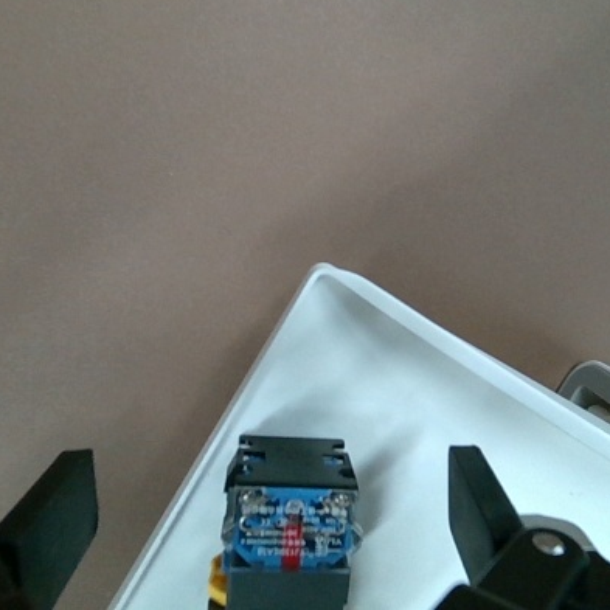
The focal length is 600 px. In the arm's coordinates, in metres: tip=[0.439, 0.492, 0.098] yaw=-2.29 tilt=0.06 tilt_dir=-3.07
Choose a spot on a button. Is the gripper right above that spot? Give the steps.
Button: pixel (289, 522)
Going straight down, the gripper lands at: (274, 360)
Gap right in the picture ≈ 0.004 m
Gap up in the picture ≈ -0.019 m
Picture right, in the arm's axes = (cos(yaw), sin(yaw)) = (cos(-2.29), sin(-2.29)) = (-0.659, -0.752)
Picture up, in the arm's axes = (-sin(yaw), cos(yaw)) = (0.752, -0.659)
Move = gap right × picture right + gap up × picture up = 0.004 × (-0.659, -0.752) + (-0.019) × (0.752, -0.659) = (-0.017, 0.010) m
Goal = tip + move = (0.439, 0.492) + (-0.017, 0.010) = (0.422, 0.502) m
Distance to move = √((-0.017)² + 0.010²) = 0.01972 m
Lined up (within 0.02 m)? 0.01972 < 0.02, so yes
